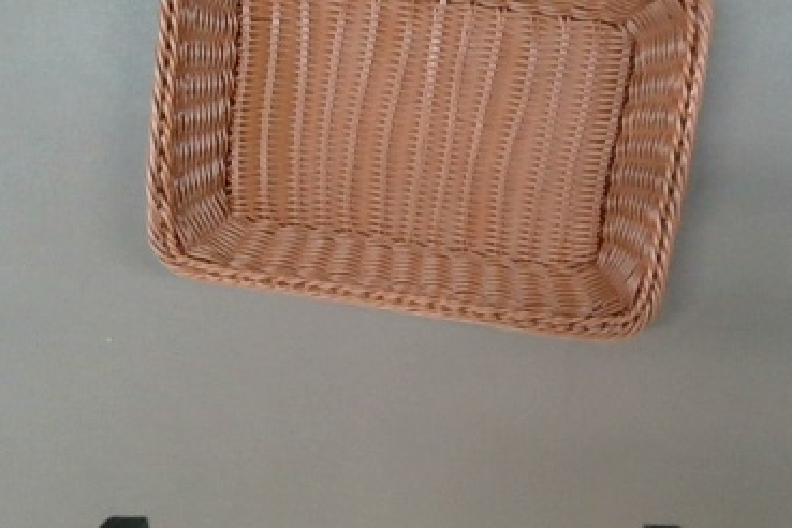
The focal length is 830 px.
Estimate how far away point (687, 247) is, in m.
0.61
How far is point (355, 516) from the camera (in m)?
0.65
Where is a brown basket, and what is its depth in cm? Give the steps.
Pixel: (430, 119)
Edges: (157, 76), (687, 159)
Apparent span = √((687 − 157)² + (159 − 76)²) = 536 px
Real span ≈ 34.2 cm
Depth = focal length × real span / apparent span = 830 × 34.2 / 536 = 53.0 cm
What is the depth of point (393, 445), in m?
0.64
